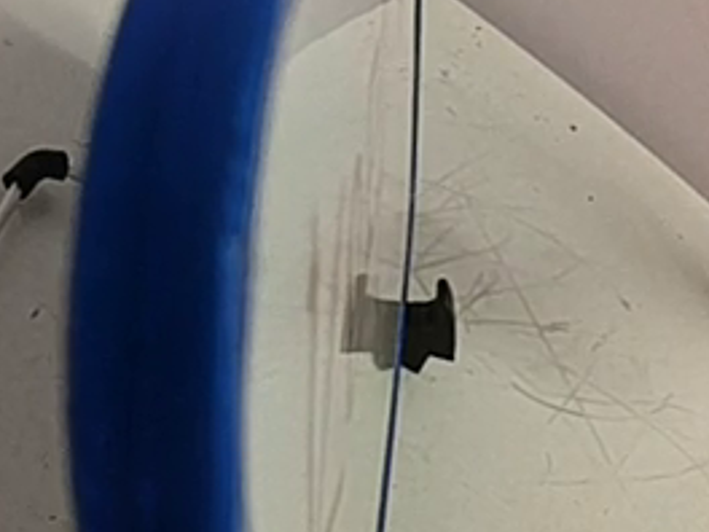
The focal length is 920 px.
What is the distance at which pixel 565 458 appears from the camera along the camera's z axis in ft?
1.199

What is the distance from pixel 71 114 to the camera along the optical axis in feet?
1.149

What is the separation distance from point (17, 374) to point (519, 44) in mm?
528

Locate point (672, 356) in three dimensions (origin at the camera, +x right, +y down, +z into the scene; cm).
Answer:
(17.2, 4.7, 47.1)

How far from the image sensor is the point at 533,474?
13.71 inches

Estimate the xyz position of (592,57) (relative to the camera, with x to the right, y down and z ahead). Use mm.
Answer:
(182, -159, 672)

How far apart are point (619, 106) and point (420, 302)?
0.394 meters

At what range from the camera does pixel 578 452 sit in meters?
0.372

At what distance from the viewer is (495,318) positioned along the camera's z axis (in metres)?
0.405

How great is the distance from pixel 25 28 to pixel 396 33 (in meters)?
0.258

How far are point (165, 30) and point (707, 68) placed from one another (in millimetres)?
679

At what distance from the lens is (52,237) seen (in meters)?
0.301

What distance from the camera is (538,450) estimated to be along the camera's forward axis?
0.359m

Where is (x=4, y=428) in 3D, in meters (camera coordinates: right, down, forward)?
(-0.099, 0.046, 0.243)

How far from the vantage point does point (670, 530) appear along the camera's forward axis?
37.0 centimetres

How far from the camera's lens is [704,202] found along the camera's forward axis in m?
0.654
